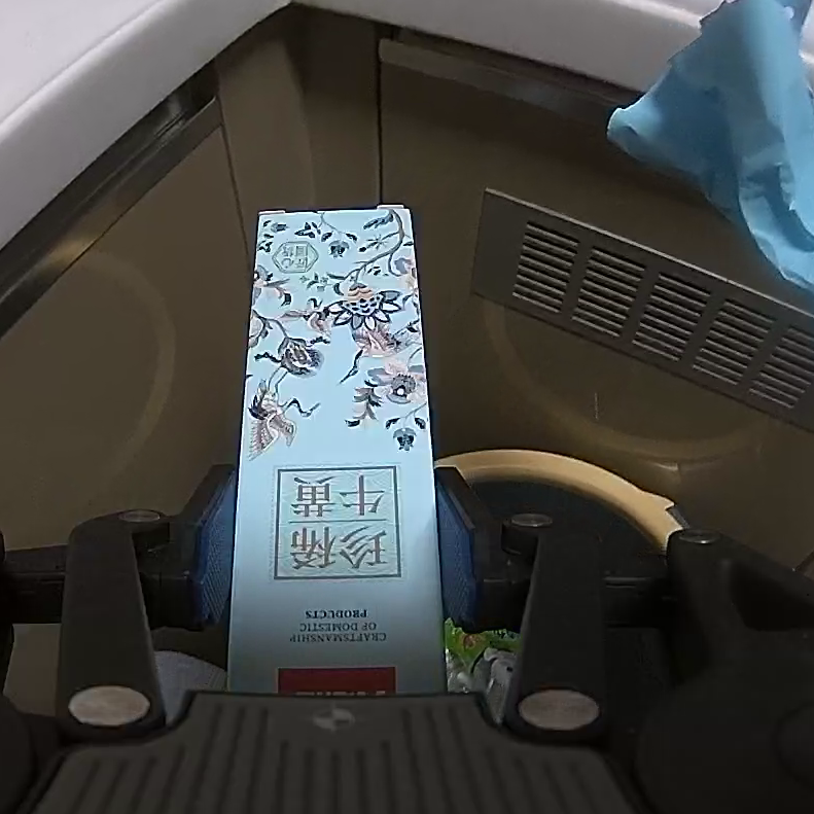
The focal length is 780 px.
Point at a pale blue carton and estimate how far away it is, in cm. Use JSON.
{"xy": [335, 581], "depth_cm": 13.2}
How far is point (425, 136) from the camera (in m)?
0.394
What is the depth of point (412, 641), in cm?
12.5
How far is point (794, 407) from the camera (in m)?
0.384
